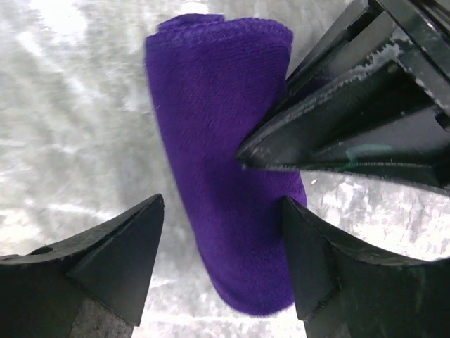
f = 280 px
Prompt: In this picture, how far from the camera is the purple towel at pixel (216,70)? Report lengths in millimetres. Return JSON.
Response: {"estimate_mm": 107}

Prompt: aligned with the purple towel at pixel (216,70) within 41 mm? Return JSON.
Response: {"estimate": false}

